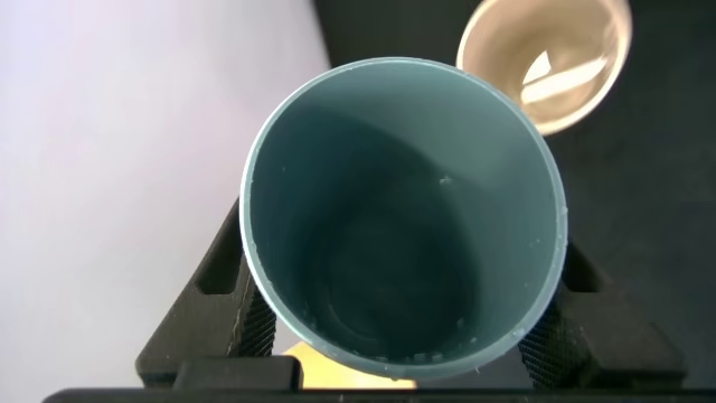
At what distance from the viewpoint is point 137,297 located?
15.03 inches

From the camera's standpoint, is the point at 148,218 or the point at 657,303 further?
the point at 148,218

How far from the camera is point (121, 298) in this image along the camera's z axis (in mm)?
377

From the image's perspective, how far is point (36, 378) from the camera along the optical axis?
36.4cm

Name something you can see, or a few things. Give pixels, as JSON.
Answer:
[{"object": "teal cup", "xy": [404, 213]}]

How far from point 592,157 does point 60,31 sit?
1.515 ft

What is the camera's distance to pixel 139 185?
367 mm

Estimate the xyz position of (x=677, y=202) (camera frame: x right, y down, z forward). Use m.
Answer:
(0.213, 0.001, 0.233)

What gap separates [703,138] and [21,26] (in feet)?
1.75

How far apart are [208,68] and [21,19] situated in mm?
156

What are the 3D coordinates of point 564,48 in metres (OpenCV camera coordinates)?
(0.149, -0.106, 0.250)

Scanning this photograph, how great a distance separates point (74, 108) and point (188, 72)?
0.11m

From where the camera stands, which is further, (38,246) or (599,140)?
(38,246)

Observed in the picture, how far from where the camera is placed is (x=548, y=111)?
0.26 m

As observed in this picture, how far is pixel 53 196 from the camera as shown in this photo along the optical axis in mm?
342

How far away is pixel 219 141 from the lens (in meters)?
0.39

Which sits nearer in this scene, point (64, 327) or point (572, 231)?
point (572, 231)

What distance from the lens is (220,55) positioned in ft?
1.25
